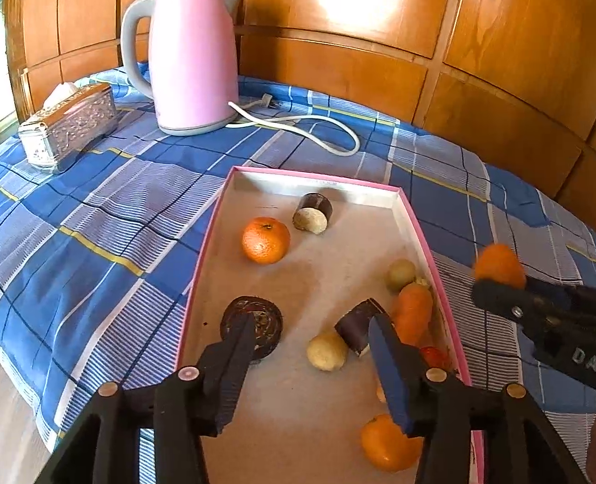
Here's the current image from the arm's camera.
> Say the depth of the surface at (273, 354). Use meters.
0.183 meters.
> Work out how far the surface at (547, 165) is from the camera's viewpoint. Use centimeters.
40.7 centimeters.
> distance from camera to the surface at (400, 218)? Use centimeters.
28.7 centimeters or so.
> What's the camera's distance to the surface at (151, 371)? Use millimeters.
Roughly 164 millimeters from the viewpoint.
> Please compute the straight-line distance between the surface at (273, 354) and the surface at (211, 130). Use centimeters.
~35.6 centimeters
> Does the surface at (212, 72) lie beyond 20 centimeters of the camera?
yes
